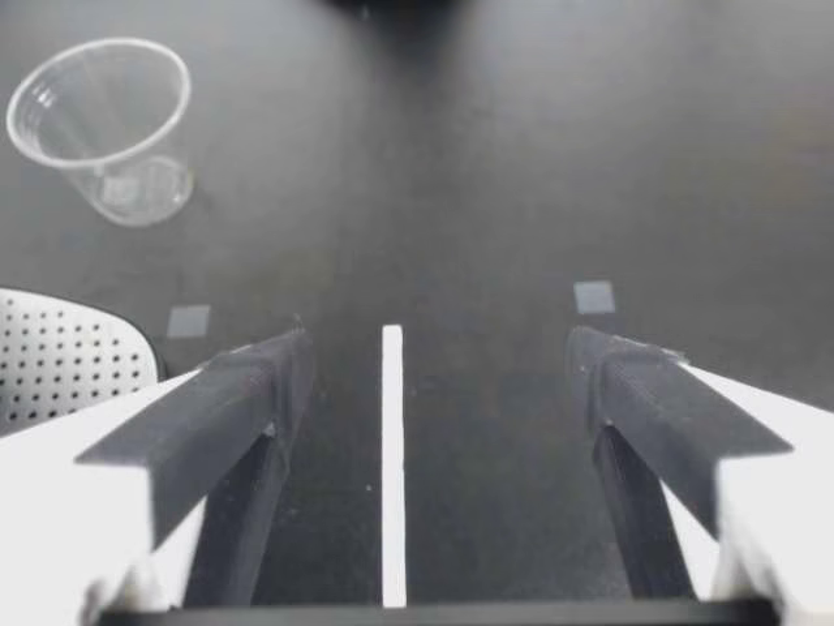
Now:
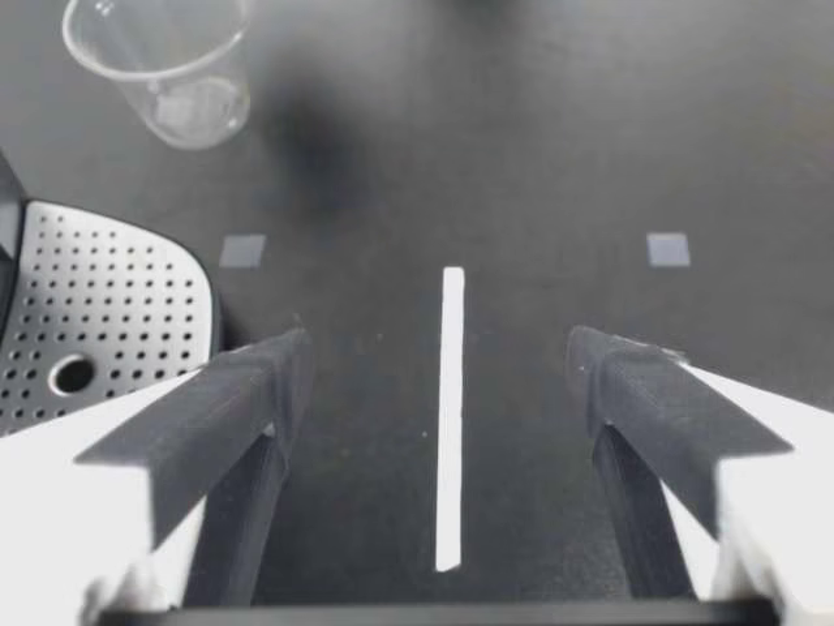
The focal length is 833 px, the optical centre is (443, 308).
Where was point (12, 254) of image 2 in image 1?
out of view
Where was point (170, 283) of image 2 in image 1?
[116, 358]
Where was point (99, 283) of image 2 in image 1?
[49, 362]
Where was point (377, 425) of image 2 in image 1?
[322, 483]
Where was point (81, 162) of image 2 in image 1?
[30, 245]
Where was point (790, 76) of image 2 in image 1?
[702, 126]
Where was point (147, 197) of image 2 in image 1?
[96, 275]
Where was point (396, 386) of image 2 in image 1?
[340, 444]
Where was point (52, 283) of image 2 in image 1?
[4, 365]
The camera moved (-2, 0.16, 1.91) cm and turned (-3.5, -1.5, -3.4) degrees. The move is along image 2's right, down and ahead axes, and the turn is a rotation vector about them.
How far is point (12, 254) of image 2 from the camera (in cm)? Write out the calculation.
In image 1: out of view, so can't triangulate
Estimated depth ≈ 38.9 cm
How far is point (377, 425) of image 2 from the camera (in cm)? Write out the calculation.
In image 1: (322, 483)
Lens distortion: small
Without the rotation = (322, 483) rotated by (3.5, 1.5, 3.4) degrees = (337, 423)
Disparity in x = 337 − 377 = -40 px
Pixels from centre = 337 − 443 = -106 px
Depth = (focal length × move right − pixels from centre × move ahead) ÷ disparity = (833 × (-2) − (-106) × 1.91) ÷ (-40) = (-1666 − (-202.46)) ÷ (-40) = -1463.54 ÷ (-40) = 36.6 cm
